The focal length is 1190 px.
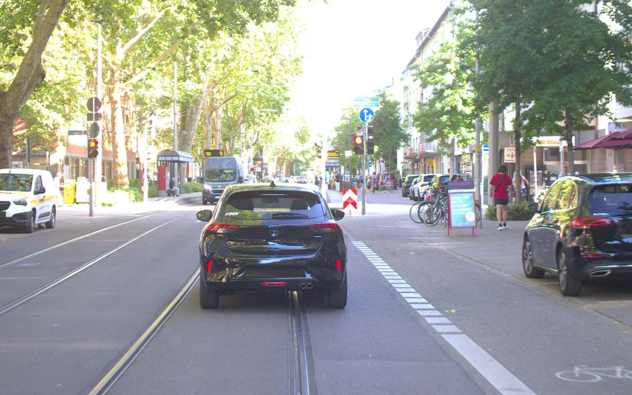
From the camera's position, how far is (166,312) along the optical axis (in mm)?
13389

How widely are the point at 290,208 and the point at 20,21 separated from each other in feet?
119

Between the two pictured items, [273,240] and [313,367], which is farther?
[273,240]

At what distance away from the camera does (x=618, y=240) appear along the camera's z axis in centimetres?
1466

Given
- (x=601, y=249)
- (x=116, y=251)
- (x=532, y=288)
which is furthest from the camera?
(x=116, y=251)

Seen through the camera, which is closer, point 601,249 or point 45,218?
point 601,249

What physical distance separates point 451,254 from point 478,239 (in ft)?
15.3

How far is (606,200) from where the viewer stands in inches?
581

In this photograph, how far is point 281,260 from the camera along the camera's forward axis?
1282 centimetres

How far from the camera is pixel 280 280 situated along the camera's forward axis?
501 inches

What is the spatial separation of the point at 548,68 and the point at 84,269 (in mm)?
14677

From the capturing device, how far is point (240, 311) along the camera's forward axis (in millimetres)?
13464

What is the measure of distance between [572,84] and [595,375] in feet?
67.7

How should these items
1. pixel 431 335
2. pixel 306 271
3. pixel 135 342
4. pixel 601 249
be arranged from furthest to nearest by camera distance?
pixel 601 249 → pixel 306 271 → pixel 431 335 → pixel 135 342

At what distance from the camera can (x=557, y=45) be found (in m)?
30.2

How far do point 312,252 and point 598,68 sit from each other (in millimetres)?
18561

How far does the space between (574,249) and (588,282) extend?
0.79 meters

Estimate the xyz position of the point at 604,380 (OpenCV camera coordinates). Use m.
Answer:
(2.23, 1.41, 9.19)

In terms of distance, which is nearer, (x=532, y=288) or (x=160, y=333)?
(x=160, y=333)

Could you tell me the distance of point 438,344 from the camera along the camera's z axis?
1102cm

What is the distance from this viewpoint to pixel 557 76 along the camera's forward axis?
29869 mm

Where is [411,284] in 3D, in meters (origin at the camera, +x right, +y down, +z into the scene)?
(1.38, 1.25, 17.19)

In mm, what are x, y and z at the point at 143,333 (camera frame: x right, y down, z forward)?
(-1697, 1328, 11724)
